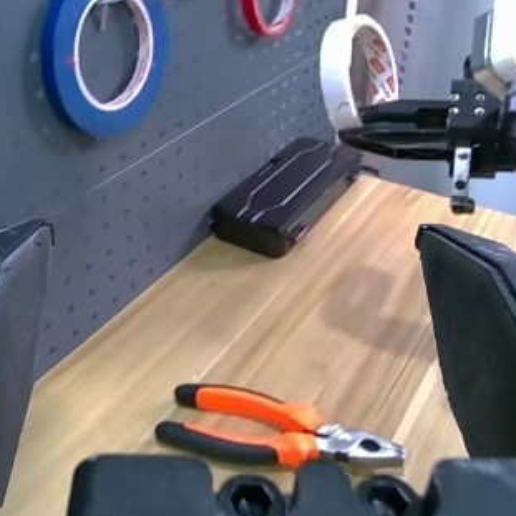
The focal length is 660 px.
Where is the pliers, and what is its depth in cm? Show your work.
Pixel: (304, 440)
Edges: (275, 463), (290, 403)
Span in the image = √((290 - 275)² + (463 - 403)²) = 62 px
True span ≈ 4.1 cm
Distance = focal length · true span / span in the image = 660 · 4.1 / 62 = 43.6 cm
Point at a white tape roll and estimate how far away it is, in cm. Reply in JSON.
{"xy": [364, 30], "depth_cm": 45.3}
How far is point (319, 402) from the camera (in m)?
0.457
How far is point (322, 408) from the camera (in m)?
0.451
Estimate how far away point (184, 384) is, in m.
0.477
